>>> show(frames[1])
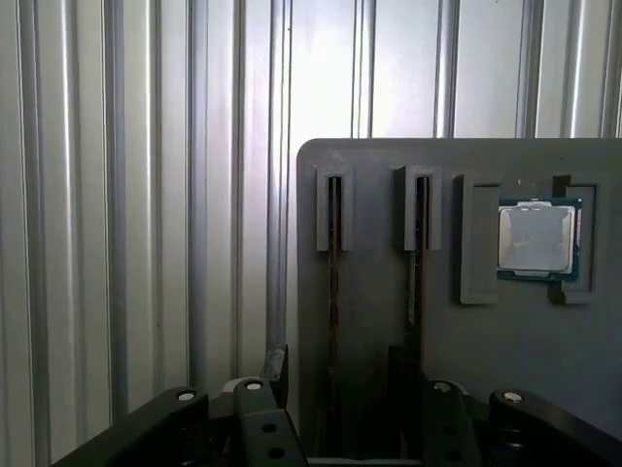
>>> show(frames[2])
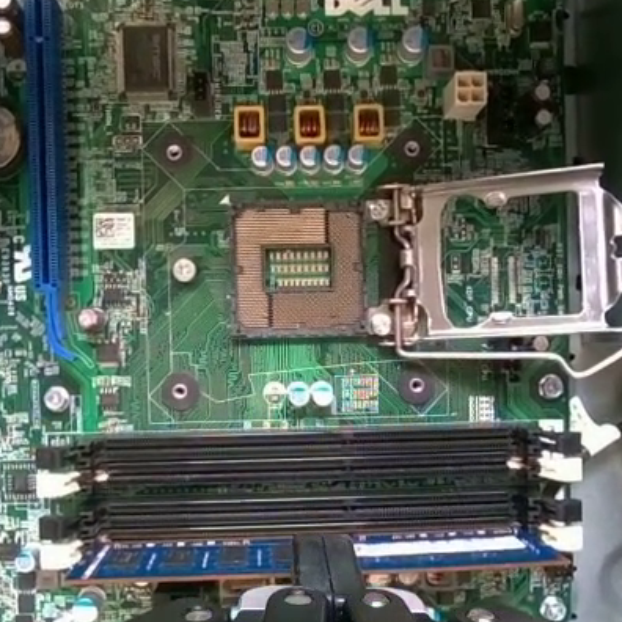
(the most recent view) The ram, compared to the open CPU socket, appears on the left side in the image.
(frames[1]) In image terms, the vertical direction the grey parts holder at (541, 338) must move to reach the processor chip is up.
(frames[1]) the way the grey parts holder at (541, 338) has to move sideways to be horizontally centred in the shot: left.
